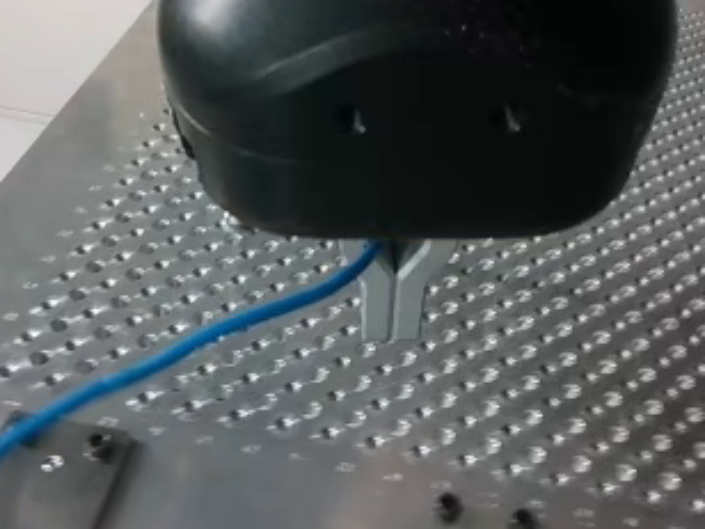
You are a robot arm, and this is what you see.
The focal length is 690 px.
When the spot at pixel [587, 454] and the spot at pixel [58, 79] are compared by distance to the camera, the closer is the spot at pixel [587, 454].
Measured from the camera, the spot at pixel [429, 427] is twelve inches away.
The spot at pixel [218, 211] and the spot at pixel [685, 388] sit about ten inches from each other.
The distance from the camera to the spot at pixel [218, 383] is twelve inches.
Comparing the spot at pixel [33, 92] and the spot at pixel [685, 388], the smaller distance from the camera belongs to the spot at pixel [685, 388].
